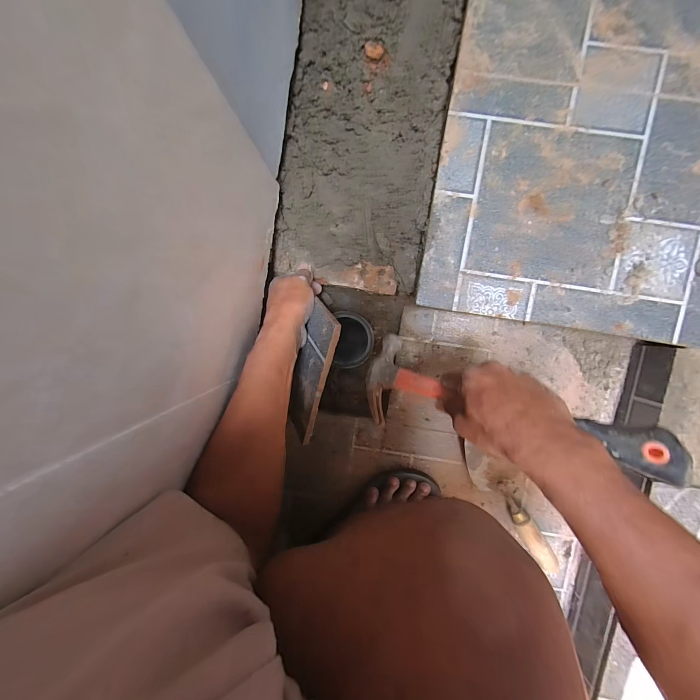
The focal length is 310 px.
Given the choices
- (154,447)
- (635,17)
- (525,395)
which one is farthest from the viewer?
(635,17)

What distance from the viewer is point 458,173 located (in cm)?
41.3

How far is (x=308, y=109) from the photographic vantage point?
0.432 metres

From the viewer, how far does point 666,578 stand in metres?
0.206

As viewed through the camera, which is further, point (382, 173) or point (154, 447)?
point (382, 173)

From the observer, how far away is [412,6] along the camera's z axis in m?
0.414

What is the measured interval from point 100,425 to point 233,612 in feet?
0.551

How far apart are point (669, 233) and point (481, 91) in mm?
312

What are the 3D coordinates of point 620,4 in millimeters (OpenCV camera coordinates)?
(343, -437, 386)

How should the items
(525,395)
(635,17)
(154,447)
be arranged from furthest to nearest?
(635,17), (525,395), (154,447)

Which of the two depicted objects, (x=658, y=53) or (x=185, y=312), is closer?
(x=185, y=312)

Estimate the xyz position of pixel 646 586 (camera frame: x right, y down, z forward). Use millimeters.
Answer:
(203, 162, 209)

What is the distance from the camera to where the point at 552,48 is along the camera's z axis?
396mm

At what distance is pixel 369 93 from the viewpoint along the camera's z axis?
42.8 cm

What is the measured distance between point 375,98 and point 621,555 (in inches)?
22.24

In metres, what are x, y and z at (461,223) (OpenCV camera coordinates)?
(0.152, -0.173, 0.416)

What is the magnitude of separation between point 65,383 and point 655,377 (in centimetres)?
66.6

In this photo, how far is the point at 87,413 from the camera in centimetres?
16.3

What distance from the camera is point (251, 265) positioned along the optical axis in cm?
35.4

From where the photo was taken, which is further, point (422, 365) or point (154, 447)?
point (422, 365)

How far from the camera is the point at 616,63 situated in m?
0.392

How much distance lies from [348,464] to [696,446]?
0.515 meters

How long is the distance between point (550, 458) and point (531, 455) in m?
0.014
